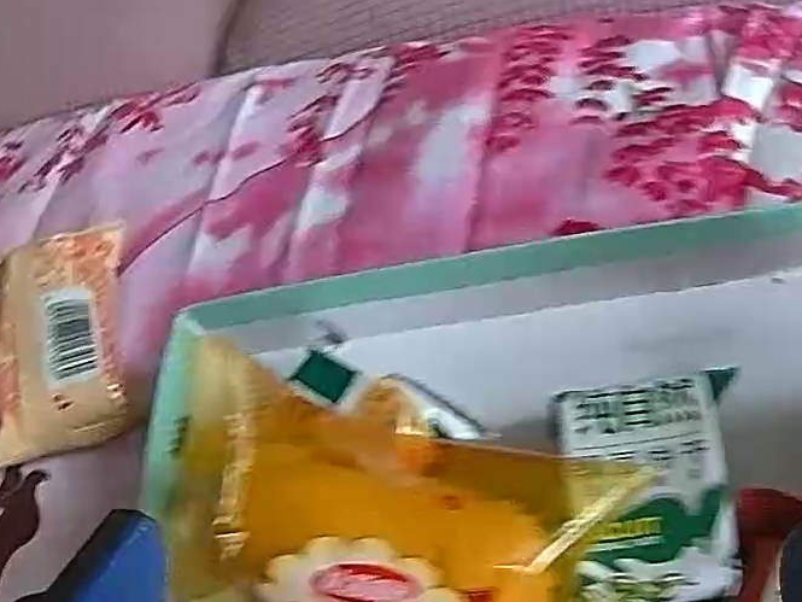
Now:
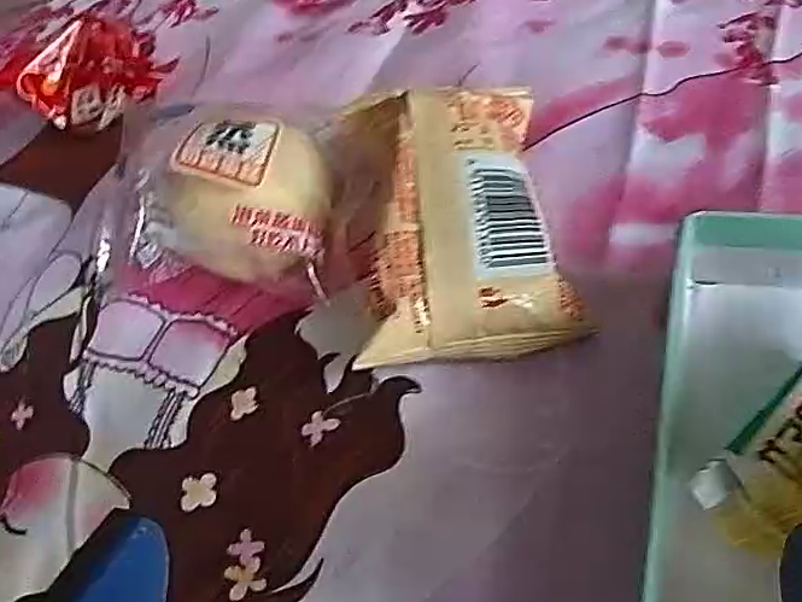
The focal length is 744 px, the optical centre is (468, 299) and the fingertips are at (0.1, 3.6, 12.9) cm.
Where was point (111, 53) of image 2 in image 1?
out of view
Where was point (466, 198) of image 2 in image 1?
[43, 329]
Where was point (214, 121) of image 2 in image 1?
out of view
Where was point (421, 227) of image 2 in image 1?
[16, 357]
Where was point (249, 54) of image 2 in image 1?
out of view
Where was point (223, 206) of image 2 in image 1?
out of view
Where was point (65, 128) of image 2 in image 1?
out of view
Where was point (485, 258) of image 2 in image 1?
[56, 373]
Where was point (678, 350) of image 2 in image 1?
[162, 426]
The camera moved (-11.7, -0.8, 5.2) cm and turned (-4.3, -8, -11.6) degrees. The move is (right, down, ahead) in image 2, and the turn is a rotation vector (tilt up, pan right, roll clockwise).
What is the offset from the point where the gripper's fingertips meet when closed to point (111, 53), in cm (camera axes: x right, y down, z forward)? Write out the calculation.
Match in image 1: out of view, so can't triangulate
Depth ≈ 27.8 cm
Right of the camera ≈ -15.2 cm
Down from the camera ≈ -10.5 cm
From the fingertips = (right, down, depth) - fingertips = (-15.2, -10.5, 27.8) - (0.1, 3.6, 12.9) = (-15.3, -14.1, 14.9) cm
Would the fingertips close on that exact spot? no
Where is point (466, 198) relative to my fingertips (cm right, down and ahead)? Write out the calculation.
Match in image 1: (43, 329)
Lens distortion: too large to triangulate
Depth ≈ 20.5 cm
Right of the camera = (x - centre x) × depth / focal length = (466 - 468) × 20.5 / 744 = -0.1 cm
Down from the camera = (y - centre y) × depth / focal length = (198 - 299) × 20.5 / 744 = -2.8 cm
From the fingertips = (right, down, depth) - fingertips = (-0.1, -2.8, 20.5) - (0.1, 3.6, 12.9) = (-0.2, -6.4, 7.6) cm
Would the fingertips close on that exact spot? no
